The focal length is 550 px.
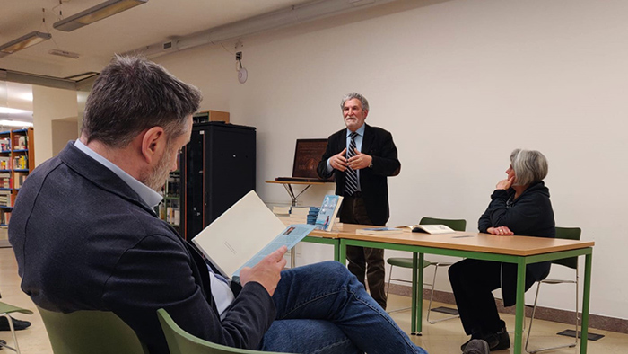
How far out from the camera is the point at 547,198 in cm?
330

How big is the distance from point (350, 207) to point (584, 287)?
67.5 inches

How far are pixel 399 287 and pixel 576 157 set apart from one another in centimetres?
209

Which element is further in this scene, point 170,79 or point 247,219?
point 247,219

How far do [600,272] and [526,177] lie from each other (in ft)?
4.83

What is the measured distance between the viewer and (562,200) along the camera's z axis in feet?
14.6

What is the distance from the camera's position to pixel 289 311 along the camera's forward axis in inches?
65.8

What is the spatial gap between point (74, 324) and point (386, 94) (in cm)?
486

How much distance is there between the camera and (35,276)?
109cm

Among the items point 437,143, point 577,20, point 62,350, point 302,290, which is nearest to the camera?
point 62,350

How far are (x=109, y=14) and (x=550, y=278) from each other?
198 inches

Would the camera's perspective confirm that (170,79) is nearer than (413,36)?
Yes

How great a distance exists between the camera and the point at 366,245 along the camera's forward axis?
10.3 ft

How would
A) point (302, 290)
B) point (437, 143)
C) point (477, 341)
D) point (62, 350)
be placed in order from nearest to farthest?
point (62, 350) → point (302, 290) → point (477, 341) → point (437, 143)

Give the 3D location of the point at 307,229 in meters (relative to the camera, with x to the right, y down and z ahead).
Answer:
(-0.03, 0.20, 2.12)

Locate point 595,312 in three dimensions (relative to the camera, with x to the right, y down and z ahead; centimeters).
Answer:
(219, 105, 427)

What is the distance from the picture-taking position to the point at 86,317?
1.07 m

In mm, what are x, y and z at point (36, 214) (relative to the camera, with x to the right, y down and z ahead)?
(-570, 76, 1126)

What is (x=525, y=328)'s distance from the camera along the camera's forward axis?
13.7 feet

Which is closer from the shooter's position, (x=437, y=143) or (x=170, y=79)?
(x=170, y=79)

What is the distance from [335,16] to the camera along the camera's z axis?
6.18 m

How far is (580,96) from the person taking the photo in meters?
4.37

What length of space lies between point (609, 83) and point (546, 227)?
1.63 metres
